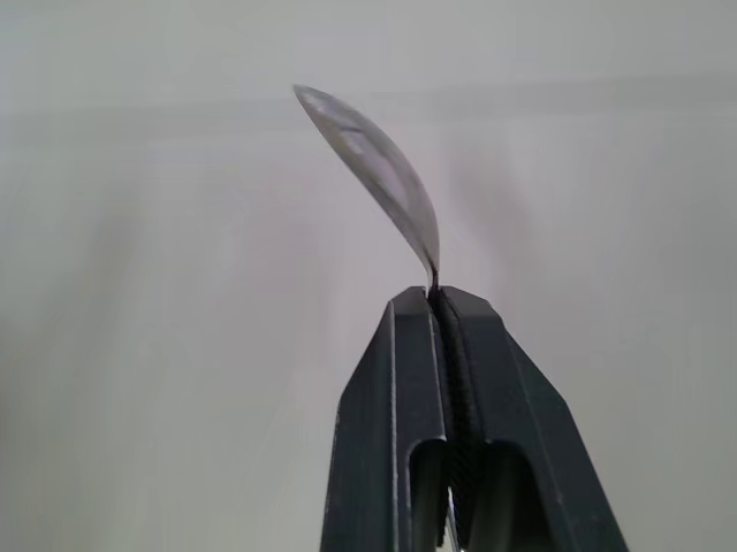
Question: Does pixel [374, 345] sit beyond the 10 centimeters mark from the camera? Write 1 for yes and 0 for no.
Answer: 0

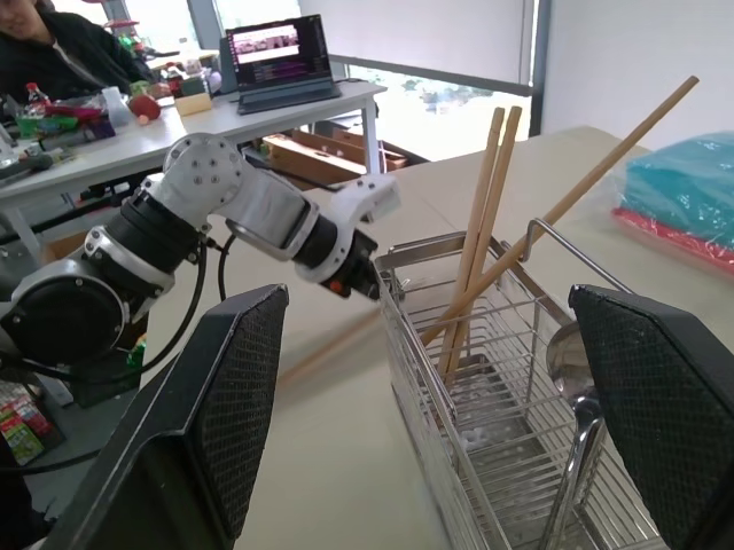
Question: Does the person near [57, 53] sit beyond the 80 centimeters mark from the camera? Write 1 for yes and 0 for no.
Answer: 1

